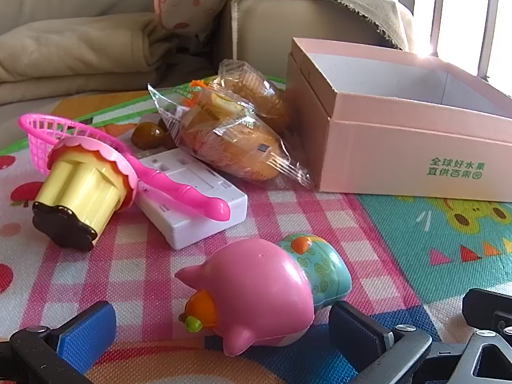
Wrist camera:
If the camera faces along -z, as in OpenGL, which would have the larger z coordinate, the pink toy at (252, 295) or the white power strip at (183, 226)?
The pink toy

Trimming the image from the bottom edge upward, which of the pink toy at (252, 295) or the white power strip at (183, 226) stays visible longer?
The white power strip

